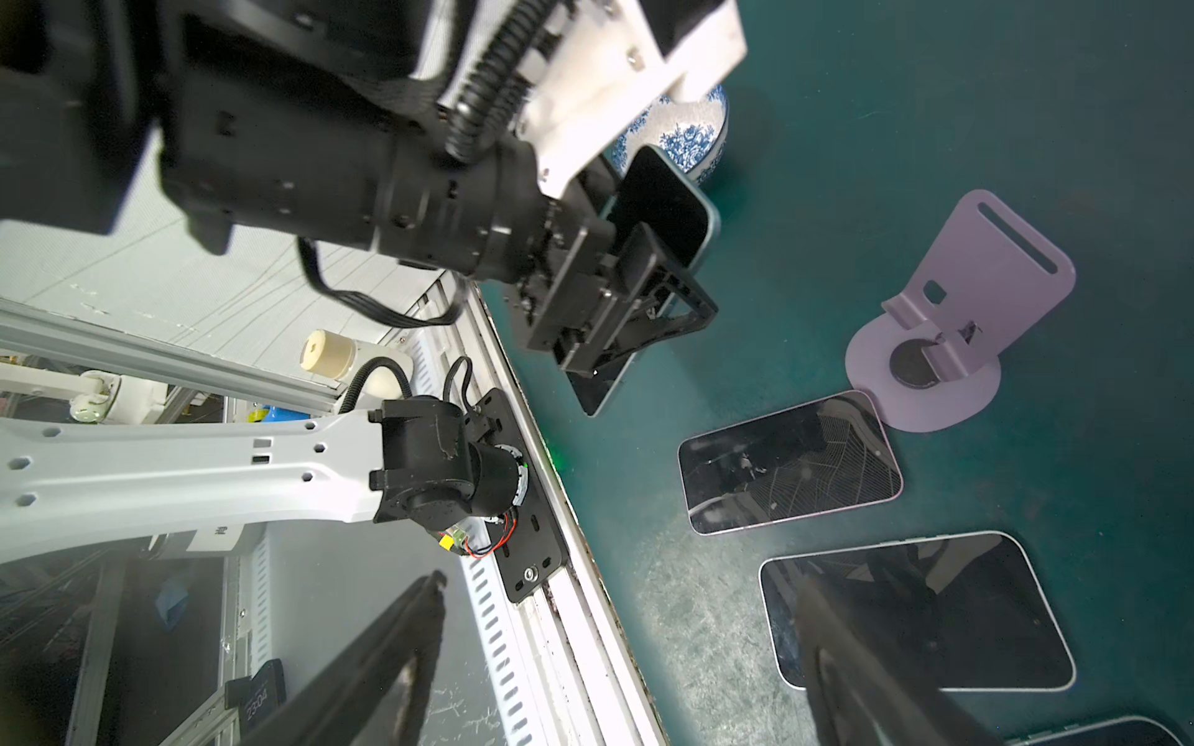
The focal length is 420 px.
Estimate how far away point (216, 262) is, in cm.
46.1
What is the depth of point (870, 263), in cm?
32.6
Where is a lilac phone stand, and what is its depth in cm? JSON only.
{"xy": [992, 275], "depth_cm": 19.9}
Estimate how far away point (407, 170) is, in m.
0.14
